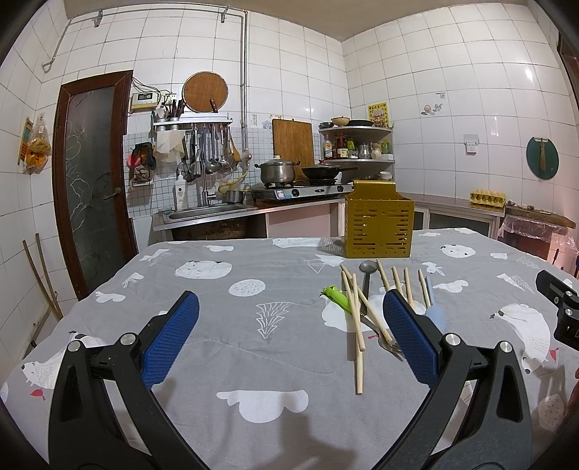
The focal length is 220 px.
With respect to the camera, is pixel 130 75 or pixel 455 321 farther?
pixel 130 75

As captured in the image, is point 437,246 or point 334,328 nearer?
point 334,328

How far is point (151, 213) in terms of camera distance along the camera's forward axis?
1.375 metres

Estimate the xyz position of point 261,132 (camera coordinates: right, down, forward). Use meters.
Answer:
(-0.235, -0.817, 1.738)

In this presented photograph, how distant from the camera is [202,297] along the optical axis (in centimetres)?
32.5

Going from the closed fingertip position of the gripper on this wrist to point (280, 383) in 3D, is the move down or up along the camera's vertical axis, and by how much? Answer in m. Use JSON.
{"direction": "down", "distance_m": 0.106}

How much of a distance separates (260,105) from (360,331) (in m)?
1.902

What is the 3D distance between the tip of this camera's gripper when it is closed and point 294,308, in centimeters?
18.4

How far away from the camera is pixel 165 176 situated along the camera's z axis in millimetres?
1383

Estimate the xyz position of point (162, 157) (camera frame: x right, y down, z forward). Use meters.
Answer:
(-0.817, -0.474, 1.221)

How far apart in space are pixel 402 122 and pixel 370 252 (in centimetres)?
197.1

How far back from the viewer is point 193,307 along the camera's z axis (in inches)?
4.02

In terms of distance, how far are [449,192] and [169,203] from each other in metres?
2.282

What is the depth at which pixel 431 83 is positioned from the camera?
1409 mm

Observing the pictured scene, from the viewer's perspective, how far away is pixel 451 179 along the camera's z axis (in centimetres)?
154.1

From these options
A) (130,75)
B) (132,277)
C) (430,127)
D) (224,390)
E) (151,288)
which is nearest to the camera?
(224,390)

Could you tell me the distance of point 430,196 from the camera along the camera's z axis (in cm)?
164.9

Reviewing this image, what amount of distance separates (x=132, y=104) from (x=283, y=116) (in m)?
1.284

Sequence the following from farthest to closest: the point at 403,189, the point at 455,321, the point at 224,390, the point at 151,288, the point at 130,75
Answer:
1. the point at 403,189
2. the point at 130,75
3. the point at 151,288
4. the point at 455,321
5. the point at 224,390

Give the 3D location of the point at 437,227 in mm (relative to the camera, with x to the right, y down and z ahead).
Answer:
(1001, -23, 1277)

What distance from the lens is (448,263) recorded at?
15.40 inches

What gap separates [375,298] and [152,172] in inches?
62.06

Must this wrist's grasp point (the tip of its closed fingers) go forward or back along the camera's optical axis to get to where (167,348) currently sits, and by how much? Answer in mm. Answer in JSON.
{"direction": "back", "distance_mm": 58}

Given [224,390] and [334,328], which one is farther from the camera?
[334,328]

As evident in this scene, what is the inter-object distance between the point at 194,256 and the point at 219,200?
46.41 inches

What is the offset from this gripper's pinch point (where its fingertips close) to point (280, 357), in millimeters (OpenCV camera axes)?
(-9, 98, 76)

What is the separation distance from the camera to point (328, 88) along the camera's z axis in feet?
6.754
